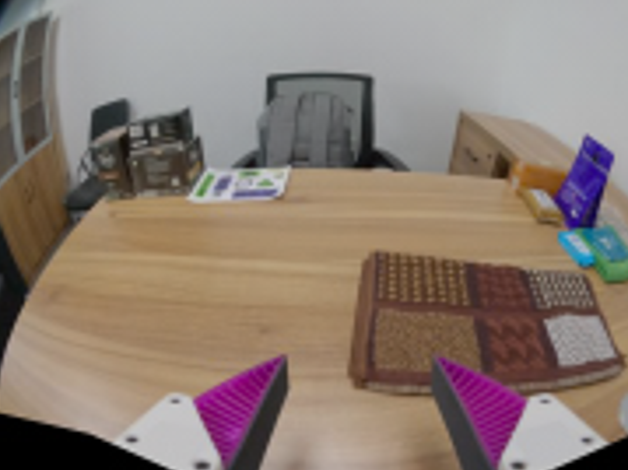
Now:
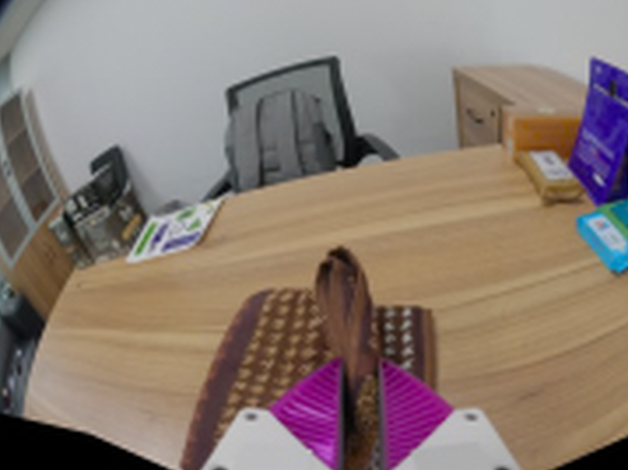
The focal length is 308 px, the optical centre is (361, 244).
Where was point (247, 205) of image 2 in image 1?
[316, 178]
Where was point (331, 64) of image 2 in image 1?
[367, 82]
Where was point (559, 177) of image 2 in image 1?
[549, 207]
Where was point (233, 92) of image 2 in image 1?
[272, 81]
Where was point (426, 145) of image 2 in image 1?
[413, 170]
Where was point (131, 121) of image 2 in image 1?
[148, 78]
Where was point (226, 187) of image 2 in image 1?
[253, 163]
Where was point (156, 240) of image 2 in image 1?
[219, 188]
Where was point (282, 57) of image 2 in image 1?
[310, 60]
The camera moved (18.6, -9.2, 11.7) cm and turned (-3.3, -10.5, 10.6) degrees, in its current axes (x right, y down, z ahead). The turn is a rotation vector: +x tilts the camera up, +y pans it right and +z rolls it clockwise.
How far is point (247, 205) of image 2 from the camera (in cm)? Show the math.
Same point in image 1: (316, 178)
Lens distortion: too large to triangulate
Estimated depth ≈ 48.5 cm
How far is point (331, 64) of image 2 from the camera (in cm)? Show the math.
Same point in image 1: (367, 82)
Lens distortion: too large to triangulate
Estimated depth ≈ 88.9 cm
